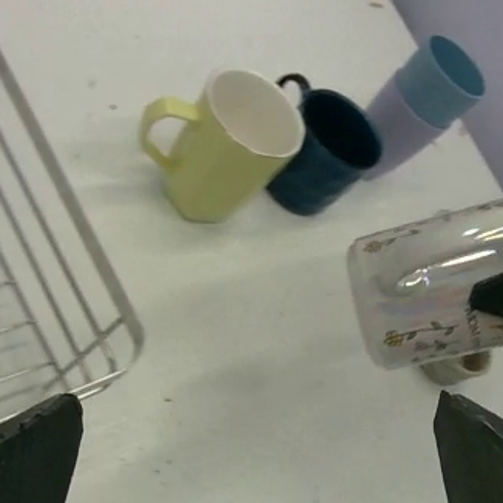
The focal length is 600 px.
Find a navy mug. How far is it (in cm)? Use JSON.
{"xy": [335, 125], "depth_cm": 58.5}
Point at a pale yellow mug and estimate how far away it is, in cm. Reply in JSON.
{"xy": [212, 175], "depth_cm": 45.8}
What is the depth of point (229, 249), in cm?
52.4
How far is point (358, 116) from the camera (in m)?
0.574
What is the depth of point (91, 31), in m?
0.544
